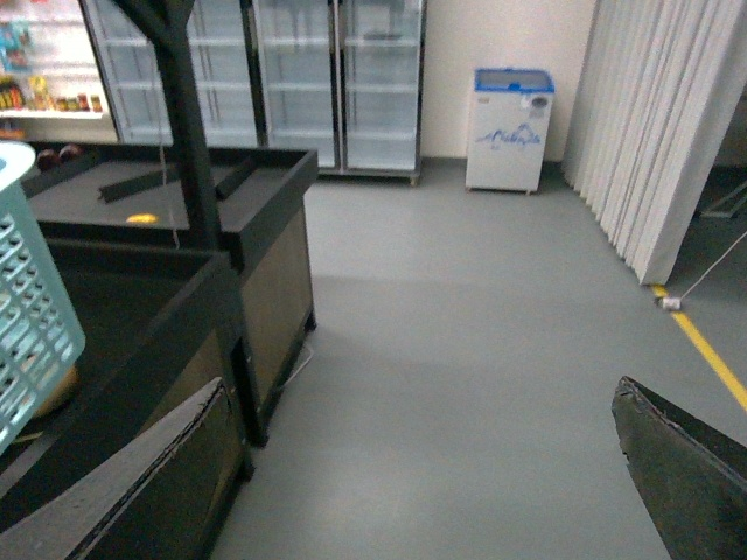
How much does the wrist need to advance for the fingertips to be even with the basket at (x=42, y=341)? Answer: 24 centimeters
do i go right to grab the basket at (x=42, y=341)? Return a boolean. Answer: false
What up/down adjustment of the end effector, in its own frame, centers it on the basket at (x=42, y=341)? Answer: down by 17 centimeters
